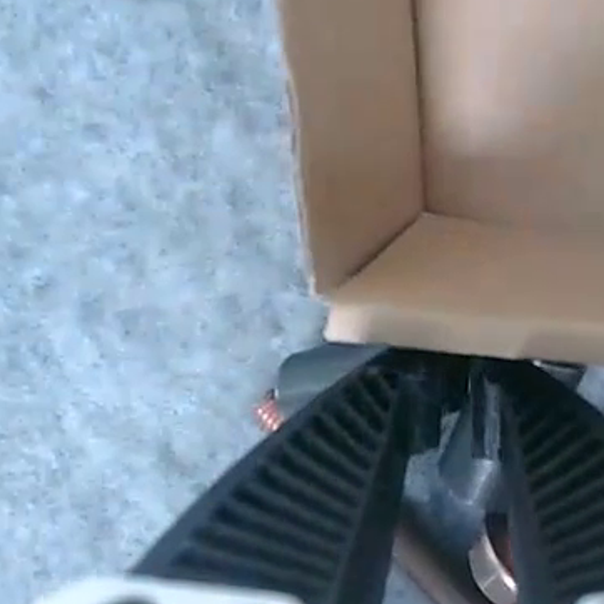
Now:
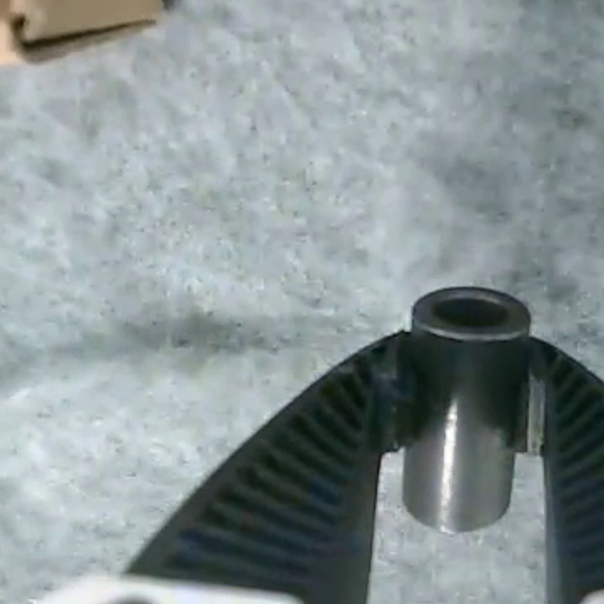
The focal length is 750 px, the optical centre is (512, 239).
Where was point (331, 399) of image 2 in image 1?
on the gripper
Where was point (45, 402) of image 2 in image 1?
out of view
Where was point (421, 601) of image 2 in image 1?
out of view
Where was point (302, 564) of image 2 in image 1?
on the gripper
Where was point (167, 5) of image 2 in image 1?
out of view
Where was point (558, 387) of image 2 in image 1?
on the gripper
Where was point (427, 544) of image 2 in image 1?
out of view
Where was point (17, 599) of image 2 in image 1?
out of view
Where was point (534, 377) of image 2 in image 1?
on the gripper
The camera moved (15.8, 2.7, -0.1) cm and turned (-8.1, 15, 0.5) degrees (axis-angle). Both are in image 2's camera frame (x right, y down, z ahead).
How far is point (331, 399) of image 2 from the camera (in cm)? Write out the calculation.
Same point in image 1: it moves with the camera, so can't triangulate
Estimated depth ≈ 10.7 cm
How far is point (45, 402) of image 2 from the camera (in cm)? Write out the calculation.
Same point in image 1: out of view, so can't triangulate
Estimated depth ≈ 16.6 cm
